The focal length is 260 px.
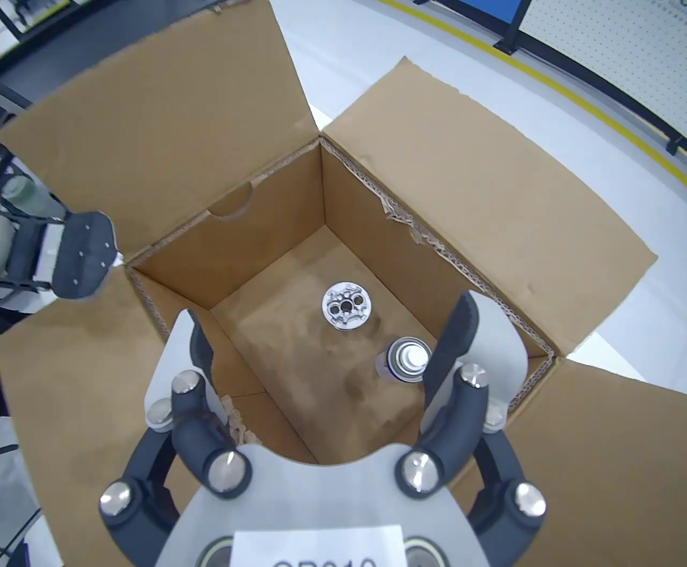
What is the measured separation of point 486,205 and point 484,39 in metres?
2.314

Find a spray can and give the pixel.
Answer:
[408,359]

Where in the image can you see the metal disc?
(346,307)

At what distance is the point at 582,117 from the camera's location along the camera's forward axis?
1379mm

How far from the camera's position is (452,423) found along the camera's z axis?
6.6 centimetres

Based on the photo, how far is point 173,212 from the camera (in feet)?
0.753

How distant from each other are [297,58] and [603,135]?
189.8 cm

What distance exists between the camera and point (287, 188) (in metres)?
0.291

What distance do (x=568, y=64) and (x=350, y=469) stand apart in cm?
245.2

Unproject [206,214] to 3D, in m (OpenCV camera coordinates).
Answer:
(-0.123, -0.067, 0.246)

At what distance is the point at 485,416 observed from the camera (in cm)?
7.0

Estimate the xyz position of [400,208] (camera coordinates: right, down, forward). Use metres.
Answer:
(0.061, -0.071, 0.239)

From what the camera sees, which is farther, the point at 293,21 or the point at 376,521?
the point at 293,21

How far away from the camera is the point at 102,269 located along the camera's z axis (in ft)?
0.525

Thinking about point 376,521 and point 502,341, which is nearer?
point 376,521

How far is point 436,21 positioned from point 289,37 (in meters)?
1.055

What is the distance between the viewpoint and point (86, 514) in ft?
0.495

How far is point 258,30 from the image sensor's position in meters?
0.198

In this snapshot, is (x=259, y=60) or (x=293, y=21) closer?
(x=259, y=60)
